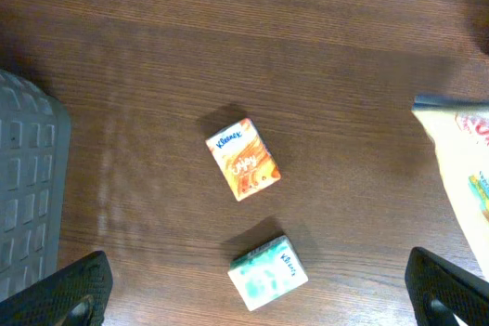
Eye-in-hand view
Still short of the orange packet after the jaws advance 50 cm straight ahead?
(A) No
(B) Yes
(A)
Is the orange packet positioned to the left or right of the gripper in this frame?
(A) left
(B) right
(A)
